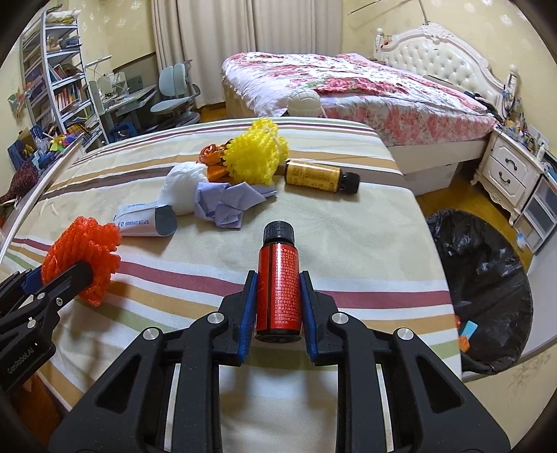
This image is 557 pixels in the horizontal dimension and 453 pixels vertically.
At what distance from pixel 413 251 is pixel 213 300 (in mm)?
161

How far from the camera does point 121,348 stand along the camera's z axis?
0.337 feet

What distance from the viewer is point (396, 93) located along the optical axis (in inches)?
25.92

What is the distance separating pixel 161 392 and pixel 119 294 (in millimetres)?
126

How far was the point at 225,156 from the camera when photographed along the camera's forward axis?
0.618 ft

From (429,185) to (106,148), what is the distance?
1.56 metres

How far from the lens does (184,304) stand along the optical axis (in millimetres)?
131

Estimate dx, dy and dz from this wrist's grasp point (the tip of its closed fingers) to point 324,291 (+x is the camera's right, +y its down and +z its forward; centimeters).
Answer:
(2.9, 0.8, 0.7)

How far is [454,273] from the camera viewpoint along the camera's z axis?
0.28 meters

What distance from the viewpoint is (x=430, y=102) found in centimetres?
67.0

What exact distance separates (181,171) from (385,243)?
18.0 cm

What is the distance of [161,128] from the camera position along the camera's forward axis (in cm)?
206.1

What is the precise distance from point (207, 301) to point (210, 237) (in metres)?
0.06

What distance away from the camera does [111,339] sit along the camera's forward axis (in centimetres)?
10.6

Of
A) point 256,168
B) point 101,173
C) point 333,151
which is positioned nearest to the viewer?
point 256,168

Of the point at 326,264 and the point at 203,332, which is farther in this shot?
the point at 326,264

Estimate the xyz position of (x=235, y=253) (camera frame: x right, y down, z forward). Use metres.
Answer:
(-0.033, 0.021, 0.159)

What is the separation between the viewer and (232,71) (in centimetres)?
116.1

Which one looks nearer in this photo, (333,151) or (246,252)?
(246,252)

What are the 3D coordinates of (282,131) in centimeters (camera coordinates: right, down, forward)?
(0.6, -14.5, 31.2)

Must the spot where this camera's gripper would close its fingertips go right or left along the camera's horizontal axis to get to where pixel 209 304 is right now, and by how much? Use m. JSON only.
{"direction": "left", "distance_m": 0.048}

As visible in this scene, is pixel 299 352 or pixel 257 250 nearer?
pixel 299 352

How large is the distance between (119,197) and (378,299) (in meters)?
0.31

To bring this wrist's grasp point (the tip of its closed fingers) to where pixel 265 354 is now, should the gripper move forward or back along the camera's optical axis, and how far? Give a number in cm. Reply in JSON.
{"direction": "back", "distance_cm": 2.1}

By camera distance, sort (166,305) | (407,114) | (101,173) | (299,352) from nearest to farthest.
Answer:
(299,352), (166,305), (101,173), (407,114)

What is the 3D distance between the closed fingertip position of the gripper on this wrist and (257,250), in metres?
0.04

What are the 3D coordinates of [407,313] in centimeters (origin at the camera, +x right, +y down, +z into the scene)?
(8.9, 6.1, 12.0)
